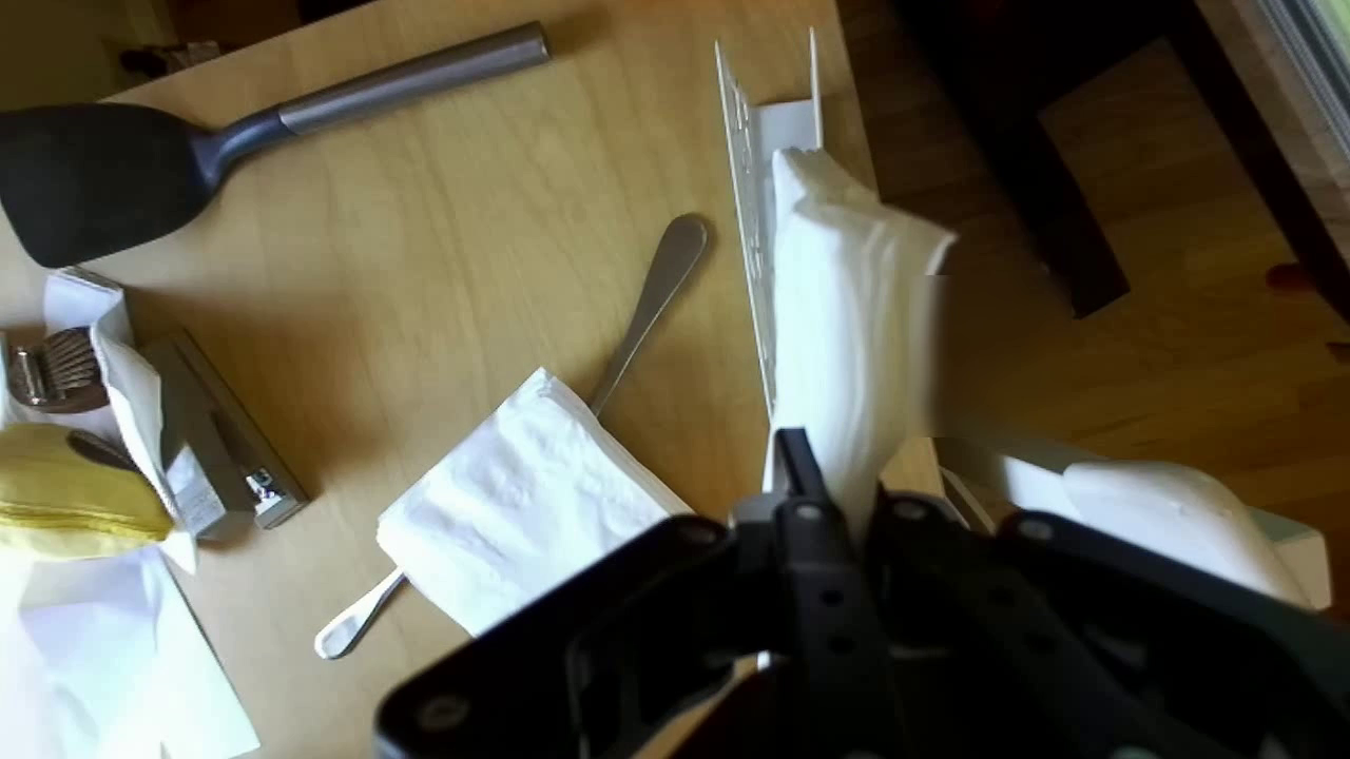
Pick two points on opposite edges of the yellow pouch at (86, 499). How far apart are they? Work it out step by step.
Physical size ≈ 7.2 cm
Edges: (86, 445), (86, 557)
Size in the image = 557 − 445 = 112 px
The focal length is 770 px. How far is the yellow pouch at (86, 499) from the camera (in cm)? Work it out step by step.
Depth = focal length × physical size ÷ size in the image = 770 × 7.2 ÷ 112 = 49.5 cm
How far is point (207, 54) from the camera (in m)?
1.250
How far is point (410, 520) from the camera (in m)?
0.478
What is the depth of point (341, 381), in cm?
49.8
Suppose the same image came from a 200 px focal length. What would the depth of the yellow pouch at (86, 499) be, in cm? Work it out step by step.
Depth = focal length × physical size ÷ size in the image = 200 × 7.2 ÷ 112 = 12.9 cm
